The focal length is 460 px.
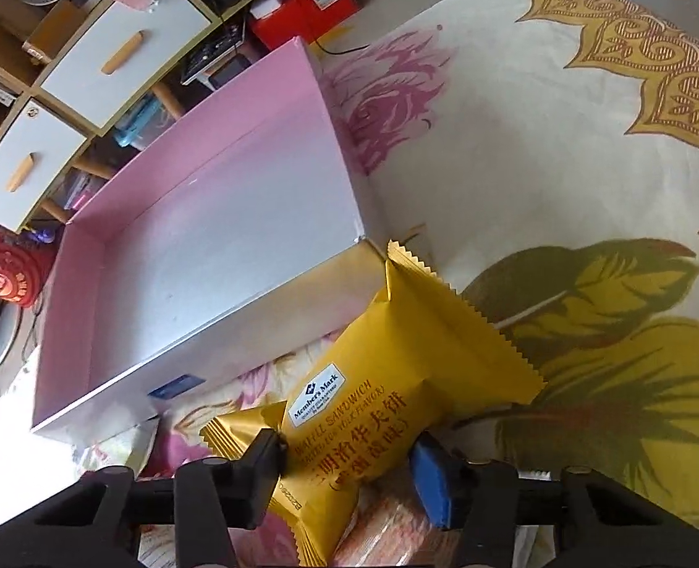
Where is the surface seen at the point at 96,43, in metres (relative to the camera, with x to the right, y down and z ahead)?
(-0.528, -0.525, 0.769)

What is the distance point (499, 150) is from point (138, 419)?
0.25m

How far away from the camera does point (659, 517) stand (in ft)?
0.20

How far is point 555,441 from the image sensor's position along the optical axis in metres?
0.15

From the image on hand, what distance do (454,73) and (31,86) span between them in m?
0.98

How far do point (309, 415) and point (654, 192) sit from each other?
16.5 cm

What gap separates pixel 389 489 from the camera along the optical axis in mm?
150

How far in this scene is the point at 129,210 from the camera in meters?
0.36

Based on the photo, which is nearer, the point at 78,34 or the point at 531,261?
the point at 531,261

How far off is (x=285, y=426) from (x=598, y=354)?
0.378ft

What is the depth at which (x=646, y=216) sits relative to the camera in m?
0.16

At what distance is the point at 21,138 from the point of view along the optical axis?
83.7cm

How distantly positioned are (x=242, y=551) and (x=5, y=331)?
1.64 m

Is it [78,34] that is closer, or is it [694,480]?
[694,480]

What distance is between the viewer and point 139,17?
0.77 metres

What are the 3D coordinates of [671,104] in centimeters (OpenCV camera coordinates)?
(15.5, -9.3, 17.1)

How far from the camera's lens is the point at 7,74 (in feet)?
2.37

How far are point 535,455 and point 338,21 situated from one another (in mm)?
1042

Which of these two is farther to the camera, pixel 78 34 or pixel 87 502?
pixel 78 34

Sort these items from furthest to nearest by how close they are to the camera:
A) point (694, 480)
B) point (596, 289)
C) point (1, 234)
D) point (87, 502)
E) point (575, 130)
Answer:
point (1, 234), point (575, 130), point (596, 289), point (694, 480), point (87, 502)

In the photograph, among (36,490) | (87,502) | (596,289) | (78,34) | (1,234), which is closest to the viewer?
(87,502)

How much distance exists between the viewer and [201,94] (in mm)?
1058

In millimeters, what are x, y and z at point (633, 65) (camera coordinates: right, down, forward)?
(150, -122, 192)
